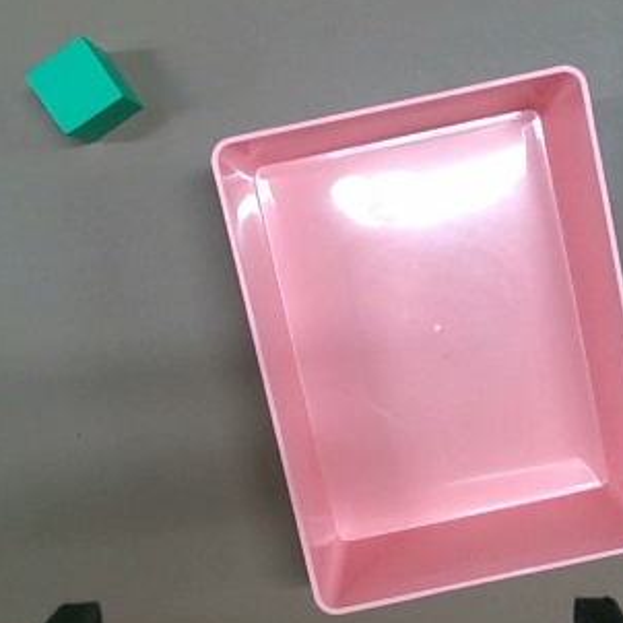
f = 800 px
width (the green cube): 5.5 centimeters
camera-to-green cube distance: 54.4 centimeters
